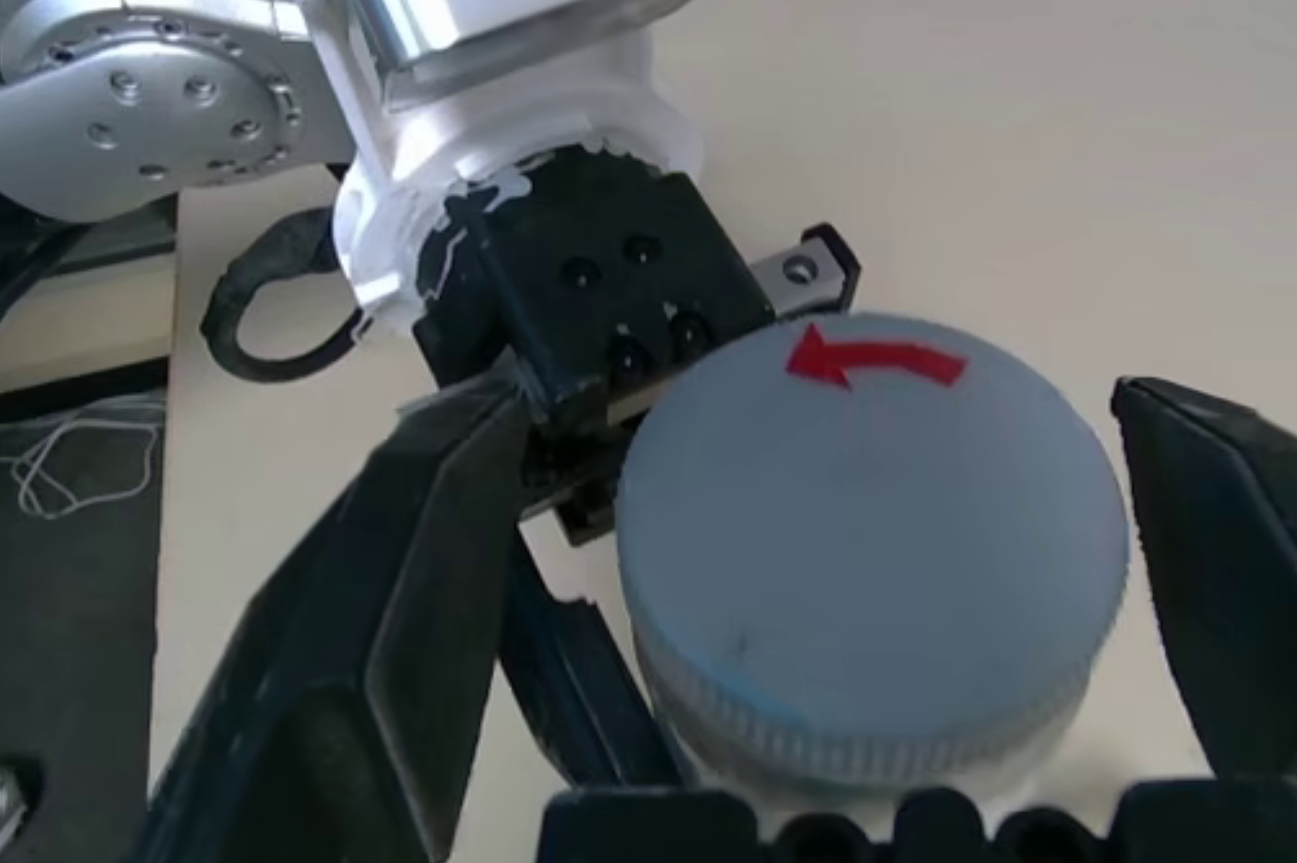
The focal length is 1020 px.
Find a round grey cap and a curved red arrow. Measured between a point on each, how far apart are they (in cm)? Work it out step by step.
Round grey cap: pixel (871, 523), depth ~ 10.1 cm
Curved red arrow: pixel (815, 357), depth ~ 11.5 cm
Difference in the image plane ~ 1.7 cm
Depth difference = 11.5 - 10.1 = 1.4 cm
Straight-line distance = sqrt(difference in the image plane**2 + depth difference**2) = sqrt(1.7**2 + 1.4**2) = 2.2 cm
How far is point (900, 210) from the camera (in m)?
0.470
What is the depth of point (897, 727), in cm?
8.7
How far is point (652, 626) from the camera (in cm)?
9.6
